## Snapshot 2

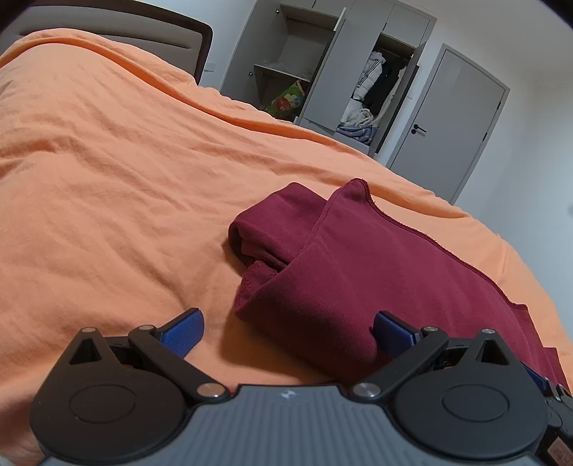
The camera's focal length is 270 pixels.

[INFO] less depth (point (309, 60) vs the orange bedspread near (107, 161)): The orange bedspread near (107, 161)
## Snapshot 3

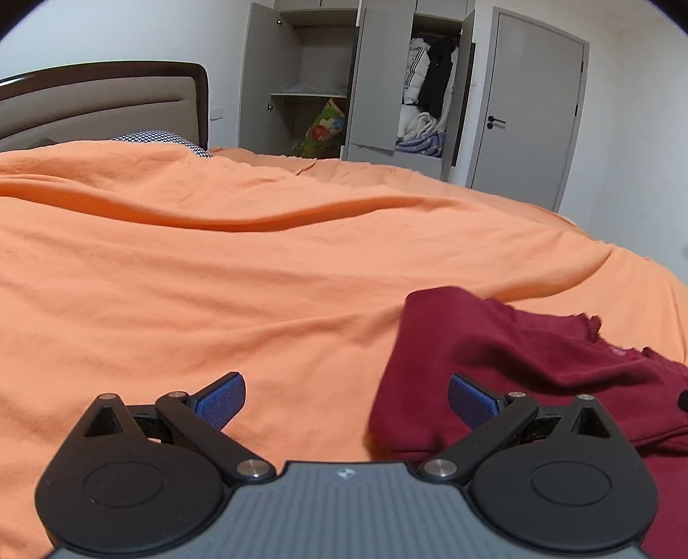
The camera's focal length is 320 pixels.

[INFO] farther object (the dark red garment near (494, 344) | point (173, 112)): Point (173, 112)
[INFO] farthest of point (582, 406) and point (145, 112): Point (145, 112)
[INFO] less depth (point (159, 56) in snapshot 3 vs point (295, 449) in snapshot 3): Point (295, 449) in snapshot 3
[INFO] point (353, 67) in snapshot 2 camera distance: 2.31 meters
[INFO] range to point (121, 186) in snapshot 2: 0.17 meters
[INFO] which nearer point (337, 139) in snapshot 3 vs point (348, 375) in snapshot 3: Point (348, 375) in snapshot 3
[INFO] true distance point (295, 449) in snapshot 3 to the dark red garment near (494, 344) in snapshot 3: 0.15 meters
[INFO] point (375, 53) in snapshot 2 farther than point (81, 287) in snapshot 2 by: 2.21 meters
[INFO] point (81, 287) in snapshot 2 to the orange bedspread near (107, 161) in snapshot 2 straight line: 0.11 meters
